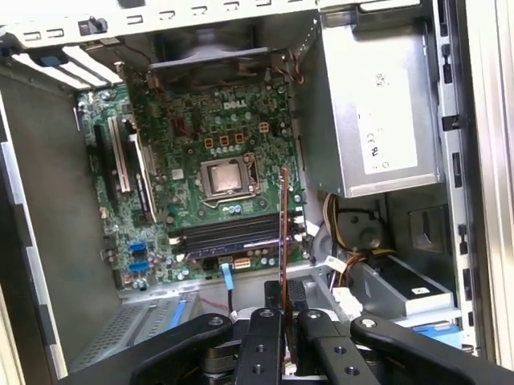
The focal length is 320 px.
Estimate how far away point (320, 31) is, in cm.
23.8
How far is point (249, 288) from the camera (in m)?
0.416
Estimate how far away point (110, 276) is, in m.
0.381
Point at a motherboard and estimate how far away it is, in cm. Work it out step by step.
Position in the image: (186, 164)
Edges: (94, 184), (296, 152)
Size in pixels = sqrt((296 - 94)**2 + (184 - 152)**2) = 205 px
Actual size ~ 24.4 cm
Depth = focal length * actual size / size in pixels = 320 * 24.4 / 205 = 38.1 cm
